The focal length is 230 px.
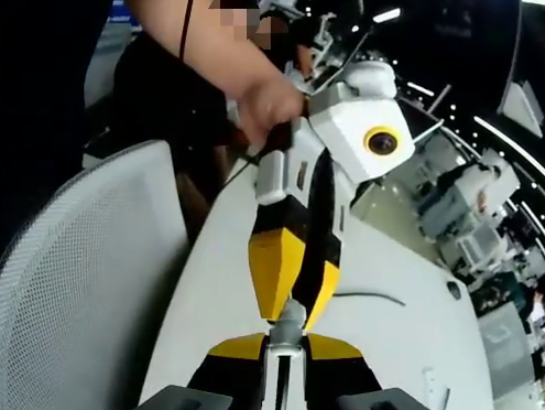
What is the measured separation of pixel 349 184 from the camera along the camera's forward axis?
0.177 meters

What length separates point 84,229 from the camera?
184mm

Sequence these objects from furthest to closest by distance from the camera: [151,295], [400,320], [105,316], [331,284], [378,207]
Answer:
1. [378,207]
2. [400,320]
3. [151,295]
4. [105,316]
5. [331,284]

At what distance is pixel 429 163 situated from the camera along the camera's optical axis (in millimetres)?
3900

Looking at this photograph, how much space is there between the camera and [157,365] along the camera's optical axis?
0.688ft

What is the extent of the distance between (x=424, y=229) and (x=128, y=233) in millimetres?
3654

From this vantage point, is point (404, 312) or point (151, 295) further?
point (404, 312)

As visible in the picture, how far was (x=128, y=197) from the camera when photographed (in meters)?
0.247

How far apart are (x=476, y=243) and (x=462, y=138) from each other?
3.089 metres

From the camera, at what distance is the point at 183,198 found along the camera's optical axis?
25.74 inches

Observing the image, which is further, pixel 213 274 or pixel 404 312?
pixel 404 312

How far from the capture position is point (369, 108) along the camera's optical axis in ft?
0.413

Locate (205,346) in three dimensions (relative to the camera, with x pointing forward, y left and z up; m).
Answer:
(0.258, 0.091, -0.185)

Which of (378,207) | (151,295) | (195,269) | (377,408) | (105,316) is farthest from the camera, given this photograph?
(378,207)

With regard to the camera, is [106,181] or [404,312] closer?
[106,181]

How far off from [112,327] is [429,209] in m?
3.808

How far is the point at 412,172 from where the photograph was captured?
4.211 metres

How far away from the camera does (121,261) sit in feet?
0.801

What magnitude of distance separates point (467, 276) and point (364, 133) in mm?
3203

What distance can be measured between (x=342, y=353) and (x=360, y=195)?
0.780 meters

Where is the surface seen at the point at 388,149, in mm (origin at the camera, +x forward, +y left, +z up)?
(141, -78, 39)

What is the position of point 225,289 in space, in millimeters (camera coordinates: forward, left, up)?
(335, 73, -128)

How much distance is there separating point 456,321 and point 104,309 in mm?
1001
